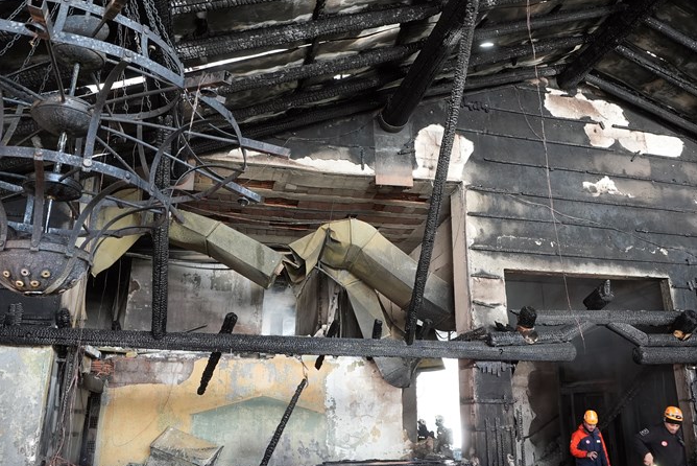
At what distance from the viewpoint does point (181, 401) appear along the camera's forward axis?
9.20 meters

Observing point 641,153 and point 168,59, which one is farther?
point 641,153

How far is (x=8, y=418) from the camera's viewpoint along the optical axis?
585 cm

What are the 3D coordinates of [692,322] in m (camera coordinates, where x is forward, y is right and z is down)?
(7.00, 4.02, 1.04)

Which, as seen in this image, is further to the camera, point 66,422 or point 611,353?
point 611,353

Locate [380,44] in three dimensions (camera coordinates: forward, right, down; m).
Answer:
(6.69, 0.36, -2.06)

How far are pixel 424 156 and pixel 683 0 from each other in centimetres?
350

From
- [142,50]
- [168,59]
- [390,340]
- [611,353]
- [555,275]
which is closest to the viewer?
[142,50]

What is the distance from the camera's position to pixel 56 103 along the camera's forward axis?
8.14 feet

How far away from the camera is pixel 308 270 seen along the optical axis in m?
6.89

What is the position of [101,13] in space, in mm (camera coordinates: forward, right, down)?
(2659, -1044, -934)

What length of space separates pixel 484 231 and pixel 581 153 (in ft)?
6.54

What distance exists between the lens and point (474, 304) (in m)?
7.35

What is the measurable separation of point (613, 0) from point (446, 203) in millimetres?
3183

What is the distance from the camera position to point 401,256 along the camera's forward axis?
7.21 meters

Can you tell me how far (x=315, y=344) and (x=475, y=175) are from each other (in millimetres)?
3106

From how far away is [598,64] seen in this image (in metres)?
8.51

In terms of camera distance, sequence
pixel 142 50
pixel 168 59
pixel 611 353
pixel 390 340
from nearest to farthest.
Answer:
pixel 142 50 < pixel 168 59 < pixel 390 340 < pixel 611 353

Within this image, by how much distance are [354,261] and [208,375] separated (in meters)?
2.06

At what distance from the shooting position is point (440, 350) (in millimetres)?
6790

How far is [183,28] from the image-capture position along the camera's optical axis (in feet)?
16.2

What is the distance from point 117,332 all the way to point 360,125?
370 cm
